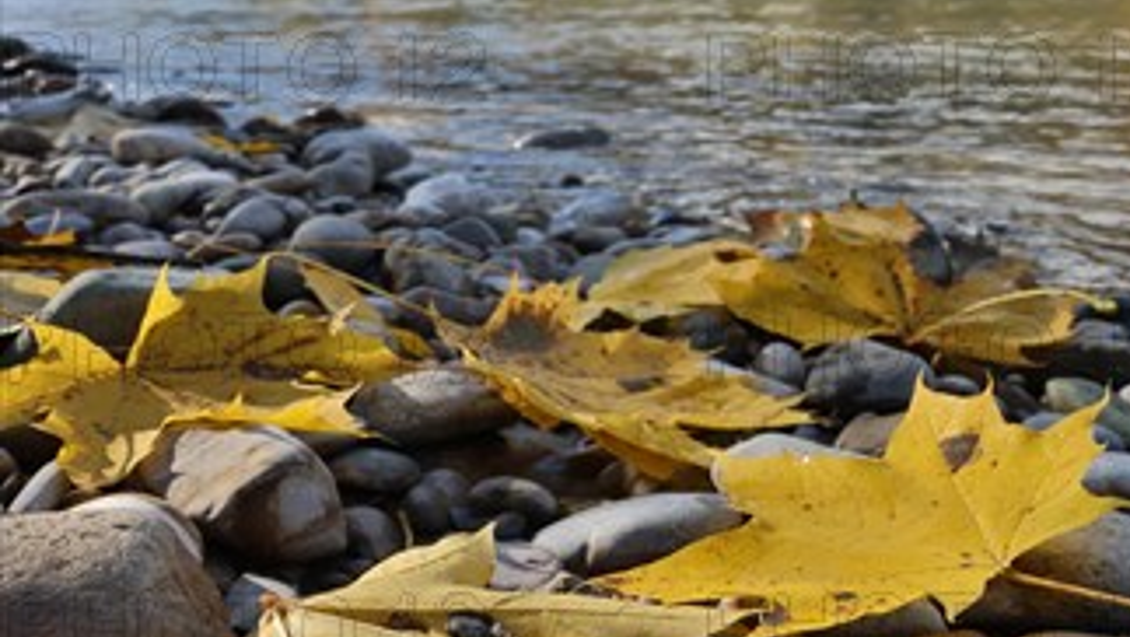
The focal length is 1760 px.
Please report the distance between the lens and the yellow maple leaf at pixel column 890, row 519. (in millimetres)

507mm

